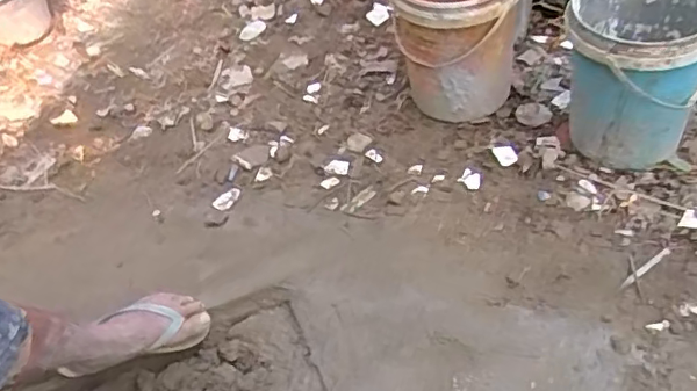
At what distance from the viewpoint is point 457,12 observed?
1.489m

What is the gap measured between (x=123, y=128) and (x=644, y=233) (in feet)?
4.553

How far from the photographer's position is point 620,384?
1.155 metres

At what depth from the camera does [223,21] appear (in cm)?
228.4

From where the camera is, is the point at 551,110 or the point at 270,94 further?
the point at 270,94

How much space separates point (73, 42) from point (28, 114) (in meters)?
0.374

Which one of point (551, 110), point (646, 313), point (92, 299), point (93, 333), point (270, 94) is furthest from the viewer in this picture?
point (270, 94)

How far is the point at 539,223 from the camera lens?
143.7 cm

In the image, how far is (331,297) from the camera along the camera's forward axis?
121.3 centimetres

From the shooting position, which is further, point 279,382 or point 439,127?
point 439,127

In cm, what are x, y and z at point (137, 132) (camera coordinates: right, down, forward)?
(-58.2, -17.0, 186.8)

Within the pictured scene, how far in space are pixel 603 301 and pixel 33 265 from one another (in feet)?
4.148

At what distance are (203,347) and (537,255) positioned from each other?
70.7 centimetres

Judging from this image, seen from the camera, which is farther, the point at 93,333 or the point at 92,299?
the point at 92,299

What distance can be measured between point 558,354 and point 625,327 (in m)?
0.150

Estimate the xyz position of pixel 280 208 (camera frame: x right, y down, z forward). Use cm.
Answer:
(-16.4, 3.4, 160.9)

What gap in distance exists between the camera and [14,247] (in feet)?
5.185

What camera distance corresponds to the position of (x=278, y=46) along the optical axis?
212.6cm

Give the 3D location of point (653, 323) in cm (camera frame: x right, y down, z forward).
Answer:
(59.1, 24.8, 123.1)

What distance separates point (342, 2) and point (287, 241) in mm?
1062

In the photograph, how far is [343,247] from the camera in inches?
57.67

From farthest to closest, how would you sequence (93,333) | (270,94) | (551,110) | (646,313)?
(270,94) → (551,110) → (646,313) → (93,333)

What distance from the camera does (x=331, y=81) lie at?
1921 millimetres
